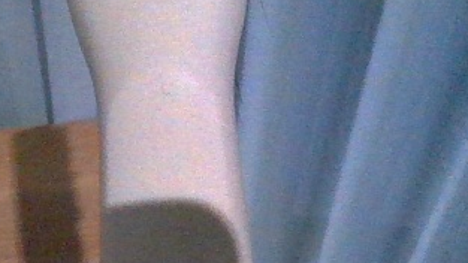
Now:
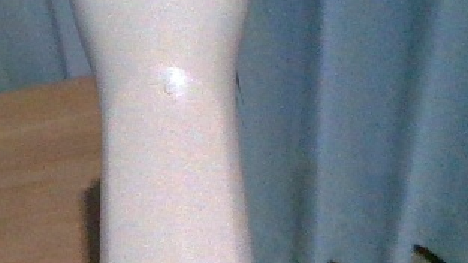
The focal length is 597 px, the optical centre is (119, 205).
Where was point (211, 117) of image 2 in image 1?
moved
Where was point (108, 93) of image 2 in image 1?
moved
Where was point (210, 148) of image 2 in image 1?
moved
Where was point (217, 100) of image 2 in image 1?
moved
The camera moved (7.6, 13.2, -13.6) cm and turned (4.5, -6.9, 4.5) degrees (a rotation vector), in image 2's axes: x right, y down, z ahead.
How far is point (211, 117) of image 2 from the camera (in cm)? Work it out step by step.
In image 1: it moved, so can't triangulate
Estimated depth: about 9.2 cm
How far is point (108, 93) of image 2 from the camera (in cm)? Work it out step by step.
In image 1: it moved, so can't triangulate
Estimated depth: about 9.8 cm
